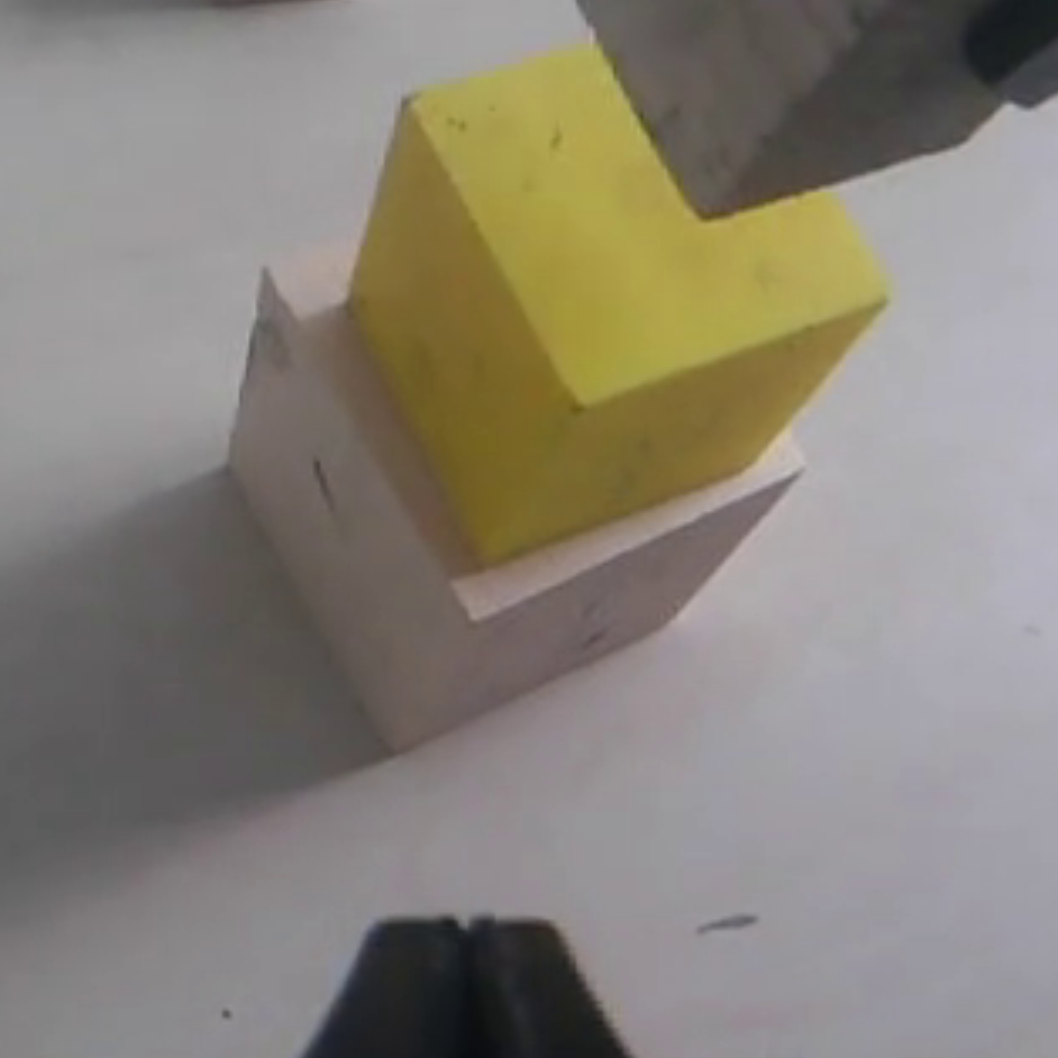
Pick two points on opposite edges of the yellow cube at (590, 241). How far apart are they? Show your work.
Real size ≈ 8.2 cm
Opposite edges: (505, 71), (710, 481)
Size in the image = √((710 − 505)² + (481 − 71)²) = 458 px
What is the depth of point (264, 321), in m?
0.323
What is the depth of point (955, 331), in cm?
44.7
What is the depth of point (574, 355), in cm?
24.8
